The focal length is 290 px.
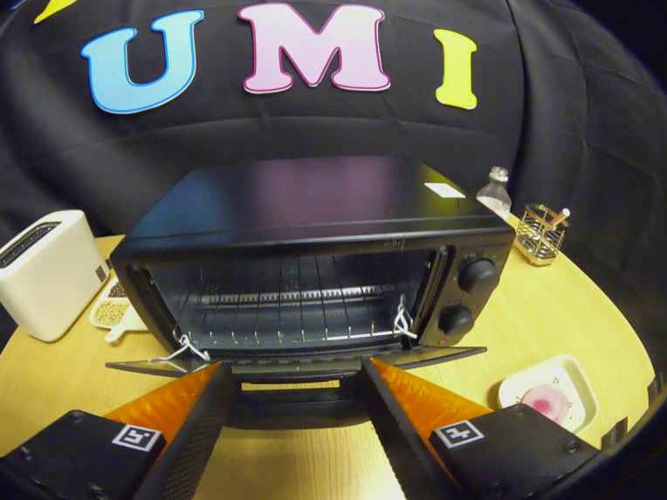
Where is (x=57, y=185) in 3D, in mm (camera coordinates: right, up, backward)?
(-750, 215, -490)

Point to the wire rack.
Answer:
(286, 311)

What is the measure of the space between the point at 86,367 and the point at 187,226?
11.57 inches

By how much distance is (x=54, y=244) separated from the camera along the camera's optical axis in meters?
0.252

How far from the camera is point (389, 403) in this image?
100 millimetres

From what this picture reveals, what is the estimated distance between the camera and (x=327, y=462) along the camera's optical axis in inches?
7.68

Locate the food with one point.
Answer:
[546,403]

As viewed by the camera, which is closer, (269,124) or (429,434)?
(429,434)

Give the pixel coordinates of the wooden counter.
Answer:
(286, 469)

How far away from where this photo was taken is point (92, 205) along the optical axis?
0.571 m

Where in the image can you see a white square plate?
(580,382)

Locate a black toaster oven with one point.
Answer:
[305,277]

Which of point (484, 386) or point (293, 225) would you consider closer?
point (293, 225)

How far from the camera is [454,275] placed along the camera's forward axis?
0.237 m

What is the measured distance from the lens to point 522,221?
1.698ft

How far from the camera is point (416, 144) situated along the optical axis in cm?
71.8

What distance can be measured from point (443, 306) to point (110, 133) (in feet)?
2.580

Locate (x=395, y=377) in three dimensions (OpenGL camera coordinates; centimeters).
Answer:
(3.2, -7.0, -12.5)

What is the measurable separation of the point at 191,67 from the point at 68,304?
2.005 ft

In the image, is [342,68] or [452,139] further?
[452,139]

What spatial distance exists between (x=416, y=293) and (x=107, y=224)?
80.2 cm

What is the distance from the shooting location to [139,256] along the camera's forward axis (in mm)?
172
